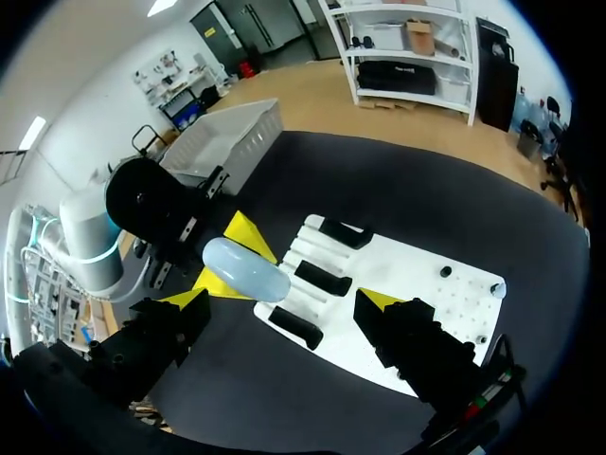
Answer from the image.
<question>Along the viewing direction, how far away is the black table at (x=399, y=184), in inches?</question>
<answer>10.2 inches</answer>
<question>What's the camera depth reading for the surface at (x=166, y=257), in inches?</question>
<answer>6.2 inches</answer>
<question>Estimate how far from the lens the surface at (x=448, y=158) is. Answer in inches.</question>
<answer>9.6 inches</answer>
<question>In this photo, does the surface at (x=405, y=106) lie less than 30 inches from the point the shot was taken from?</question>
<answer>No</answer>
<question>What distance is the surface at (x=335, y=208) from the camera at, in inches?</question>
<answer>11.0 inches</answer>
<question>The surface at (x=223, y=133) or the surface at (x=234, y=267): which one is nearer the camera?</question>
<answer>The surface at (x=234, y=267)</answer>
